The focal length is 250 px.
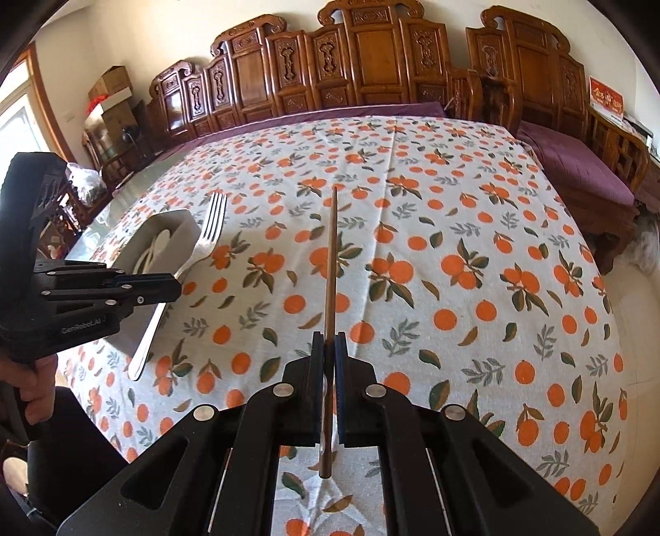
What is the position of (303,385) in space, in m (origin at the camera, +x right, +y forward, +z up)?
(-0.009, 0.086, -0.039)

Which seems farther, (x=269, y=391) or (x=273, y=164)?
(x=273, y=164)

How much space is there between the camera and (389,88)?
3.102 ft

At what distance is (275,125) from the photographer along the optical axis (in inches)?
41.43

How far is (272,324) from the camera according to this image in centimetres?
23.0

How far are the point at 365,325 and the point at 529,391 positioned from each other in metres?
0.156

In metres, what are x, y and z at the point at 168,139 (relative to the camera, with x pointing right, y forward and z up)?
(-1.243, 1.464, 1.077)

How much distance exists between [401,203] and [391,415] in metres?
0.285

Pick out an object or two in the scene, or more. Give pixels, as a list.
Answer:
- brown chopstick (331, 264)

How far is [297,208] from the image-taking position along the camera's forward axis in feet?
1.114

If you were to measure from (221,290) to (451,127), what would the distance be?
0.578m

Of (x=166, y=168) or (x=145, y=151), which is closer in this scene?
(x=166, y=168)

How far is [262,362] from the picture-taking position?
8.16 inches

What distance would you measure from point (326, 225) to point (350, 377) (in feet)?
0.776

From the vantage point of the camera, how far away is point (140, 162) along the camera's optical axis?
4.587 ft

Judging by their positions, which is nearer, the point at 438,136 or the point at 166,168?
the point at 438,136

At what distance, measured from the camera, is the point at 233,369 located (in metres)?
0.207

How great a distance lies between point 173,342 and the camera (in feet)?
0.774
